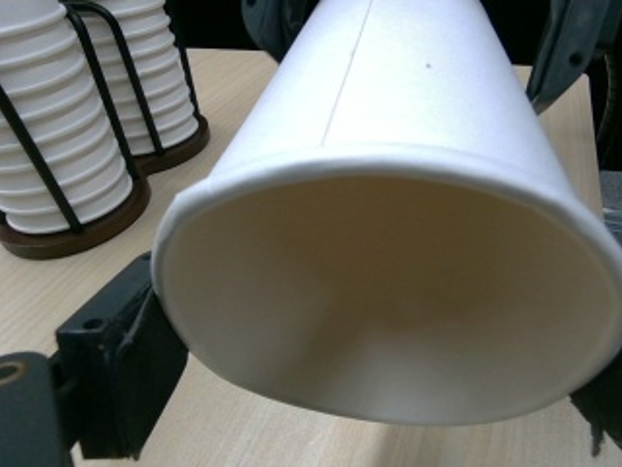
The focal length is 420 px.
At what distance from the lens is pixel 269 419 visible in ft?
0.587

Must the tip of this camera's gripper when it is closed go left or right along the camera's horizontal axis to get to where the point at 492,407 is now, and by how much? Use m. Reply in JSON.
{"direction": "right", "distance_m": 0.022}

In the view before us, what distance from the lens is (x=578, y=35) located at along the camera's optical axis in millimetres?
108

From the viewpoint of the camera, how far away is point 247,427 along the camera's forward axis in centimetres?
17.8

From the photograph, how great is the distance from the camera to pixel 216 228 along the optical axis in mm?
63

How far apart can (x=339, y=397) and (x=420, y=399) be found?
17mm

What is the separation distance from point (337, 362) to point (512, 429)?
123mm

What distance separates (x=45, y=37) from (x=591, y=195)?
328 millimetres

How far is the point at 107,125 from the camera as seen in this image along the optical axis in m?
0.265

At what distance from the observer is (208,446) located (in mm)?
173

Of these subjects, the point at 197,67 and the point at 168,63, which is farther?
the point at 197,67

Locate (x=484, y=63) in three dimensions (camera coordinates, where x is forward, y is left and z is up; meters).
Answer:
(0.076, -0.032, 0.031)

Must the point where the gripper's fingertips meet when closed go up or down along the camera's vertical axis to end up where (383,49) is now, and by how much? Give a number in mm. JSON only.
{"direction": "up", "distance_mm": 39}

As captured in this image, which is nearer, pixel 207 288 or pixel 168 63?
pixel 207 288

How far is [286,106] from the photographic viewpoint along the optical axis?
0.065 metres

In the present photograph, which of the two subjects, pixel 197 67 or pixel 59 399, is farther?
pixel 197 67

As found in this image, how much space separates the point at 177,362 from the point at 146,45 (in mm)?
263

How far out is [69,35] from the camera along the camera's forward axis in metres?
0.229

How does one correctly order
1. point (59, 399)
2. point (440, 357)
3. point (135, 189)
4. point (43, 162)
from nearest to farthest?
point (59, 399)
point (440, 357)
point (43, 162)
point (135, 189)

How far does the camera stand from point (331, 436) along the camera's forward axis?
6.73 inches

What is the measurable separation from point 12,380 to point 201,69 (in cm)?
50.6

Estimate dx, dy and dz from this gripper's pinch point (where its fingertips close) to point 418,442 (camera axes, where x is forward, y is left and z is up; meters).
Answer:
(0.054, -0.030, -0.077)

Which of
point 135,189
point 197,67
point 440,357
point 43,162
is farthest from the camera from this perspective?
point 197,67

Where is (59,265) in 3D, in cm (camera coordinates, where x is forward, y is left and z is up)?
(26.4, 15.6, -2.0)

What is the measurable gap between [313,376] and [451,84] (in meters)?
0.060

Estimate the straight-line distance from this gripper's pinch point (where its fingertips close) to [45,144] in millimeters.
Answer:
205

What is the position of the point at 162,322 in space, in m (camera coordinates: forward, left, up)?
(0.080, 0.028, -0.017)
